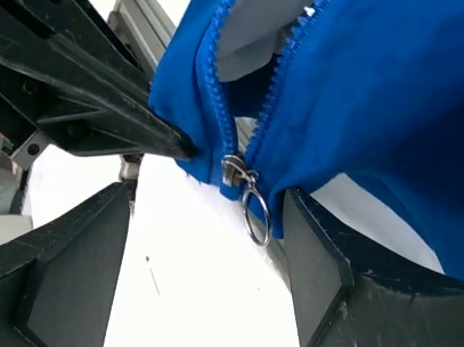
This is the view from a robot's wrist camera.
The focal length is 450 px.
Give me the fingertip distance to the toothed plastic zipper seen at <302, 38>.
Approx. 6.0 cm
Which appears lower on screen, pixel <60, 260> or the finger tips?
Pixel <60, 260>
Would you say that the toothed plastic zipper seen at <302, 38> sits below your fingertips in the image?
No
